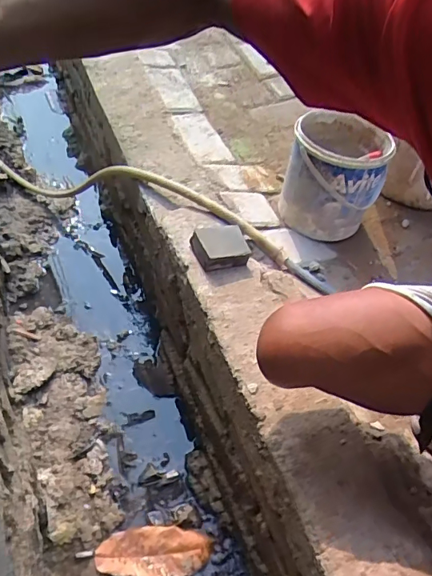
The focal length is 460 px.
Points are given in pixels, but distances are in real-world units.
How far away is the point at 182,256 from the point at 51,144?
104.4 cm

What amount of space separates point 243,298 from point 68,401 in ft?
1.637

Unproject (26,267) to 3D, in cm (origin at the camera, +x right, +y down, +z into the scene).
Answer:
(-49.0, -5.3, 118.9)

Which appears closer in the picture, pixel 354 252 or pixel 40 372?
pixel 354 252

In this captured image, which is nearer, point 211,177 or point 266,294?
point 266,294

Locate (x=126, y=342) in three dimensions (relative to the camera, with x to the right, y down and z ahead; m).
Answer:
(-0.216, 0.132, 1.102)

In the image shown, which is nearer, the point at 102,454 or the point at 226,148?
the point at 102,454

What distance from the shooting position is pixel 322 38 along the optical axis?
30.5 centimetres

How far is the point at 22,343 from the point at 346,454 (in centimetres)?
76.8

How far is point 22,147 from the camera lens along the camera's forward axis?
4.804 ft

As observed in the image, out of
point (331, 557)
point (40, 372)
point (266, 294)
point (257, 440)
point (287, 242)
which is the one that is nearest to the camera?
point (331, 557)

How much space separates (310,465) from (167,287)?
44.6 cm

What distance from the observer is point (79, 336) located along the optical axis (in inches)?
43.12

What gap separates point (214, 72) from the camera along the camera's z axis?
122.4cm

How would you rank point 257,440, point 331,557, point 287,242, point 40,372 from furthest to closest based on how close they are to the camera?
point 40,372, point 287,242, point 257,440, point 331,557

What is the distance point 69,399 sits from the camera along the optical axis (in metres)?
1.001

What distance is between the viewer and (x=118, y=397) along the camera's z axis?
3.348ft

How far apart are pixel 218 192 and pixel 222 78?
0.459 m

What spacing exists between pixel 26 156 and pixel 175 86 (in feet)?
1.875

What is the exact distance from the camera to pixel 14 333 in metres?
1.067

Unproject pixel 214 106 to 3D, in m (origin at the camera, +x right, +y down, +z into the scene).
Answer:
(-0.005, -0.452, 1.138)

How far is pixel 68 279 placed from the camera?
3.911 feet

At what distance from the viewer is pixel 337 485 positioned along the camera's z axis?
58.1cm
